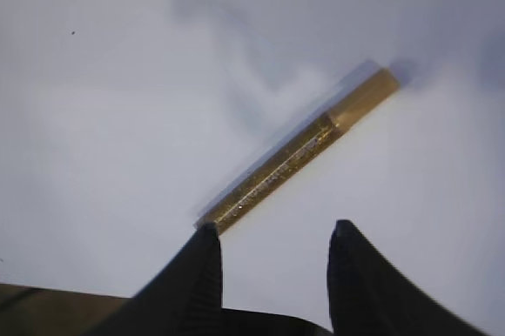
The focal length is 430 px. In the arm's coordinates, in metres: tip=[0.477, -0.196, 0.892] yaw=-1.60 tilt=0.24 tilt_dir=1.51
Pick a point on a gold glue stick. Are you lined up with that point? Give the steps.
Gold glue stick: at (297, 152)
Where the gripper would land: (315, 118)
Error right in the image ≈ -0.008 m
Error up in the image ≈ -0.016 m
Image right, in the arm's axes = (cos(yaw), sin(yaw)) = (cos(-1.60), sin(-1.60)) = (-0.029, -1.000)
Image up, in the arm's axes = (-sin(yaw), cos(yaw)) = (1.000, -0.029)
Move = error right * image right + error up * image up = -0.008 * (-0.029, -1.000) + (-0.016) * (1.000, -0.029) = (-0.016, 0.008) m
New position = tip + move = (0.477, -0.196) + (-0.016, 0.008) = (0.461, -0.188) m
Distance to move = sqrt((-0.016)^2 + 0.008^2) = 0.018 m
Lined up (within 0.02 m)? 0.018 < 0.02, so yes
